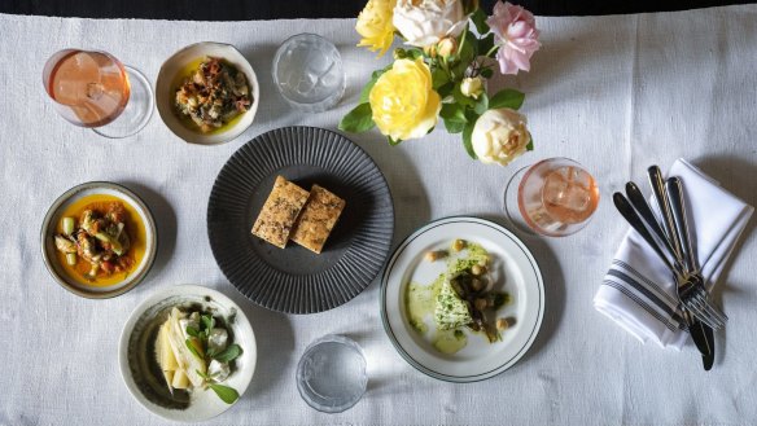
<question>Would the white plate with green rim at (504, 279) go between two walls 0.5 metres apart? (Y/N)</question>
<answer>Y</answer>
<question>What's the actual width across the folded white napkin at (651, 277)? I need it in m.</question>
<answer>0.115 metres</answer>
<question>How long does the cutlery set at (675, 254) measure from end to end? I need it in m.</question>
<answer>0.233 metres</answer>
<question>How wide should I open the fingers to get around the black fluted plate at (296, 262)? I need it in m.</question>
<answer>0.217 metres</answer>
